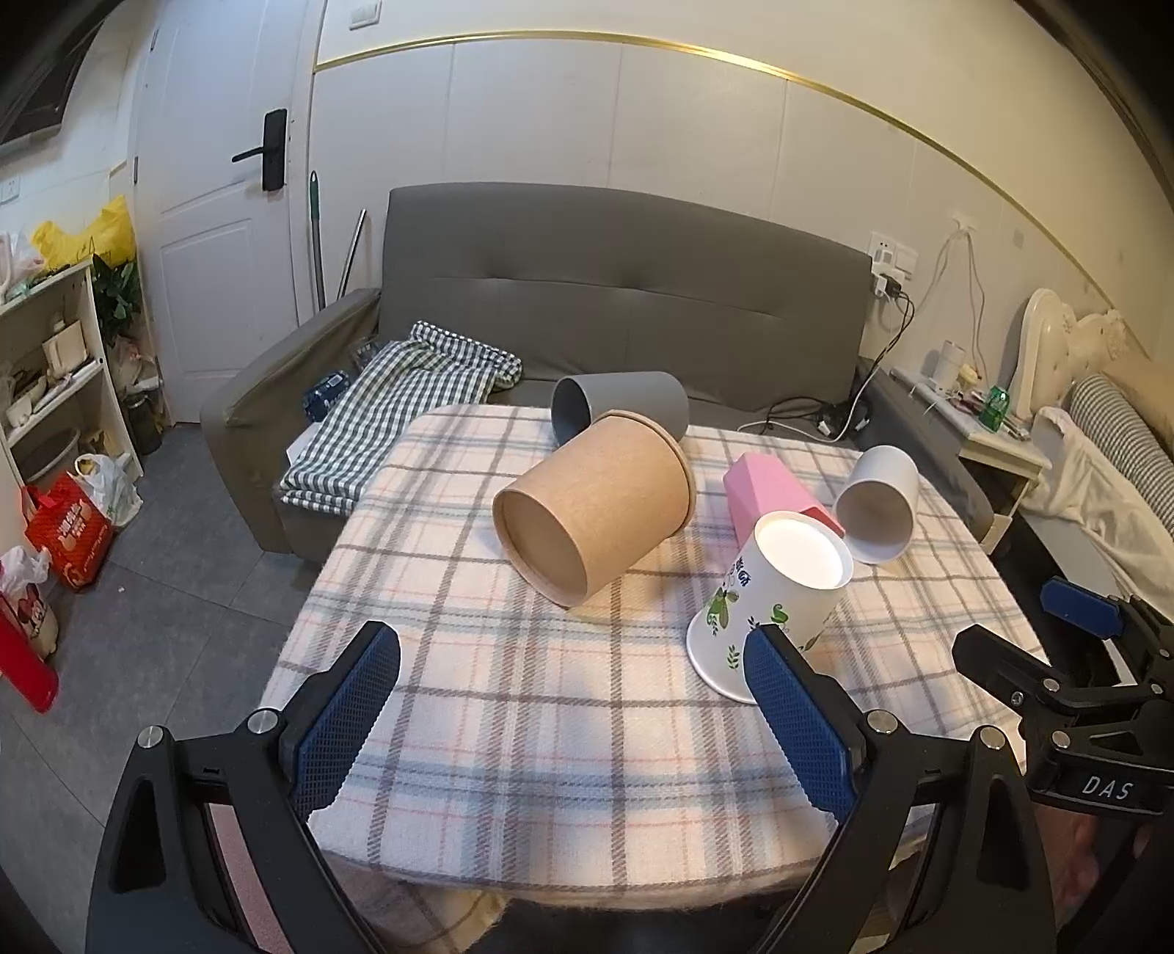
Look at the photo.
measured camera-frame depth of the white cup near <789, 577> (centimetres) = 16.9
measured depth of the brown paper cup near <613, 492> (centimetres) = 22.2
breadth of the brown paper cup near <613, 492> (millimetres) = 73
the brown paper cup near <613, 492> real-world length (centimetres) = 11.6
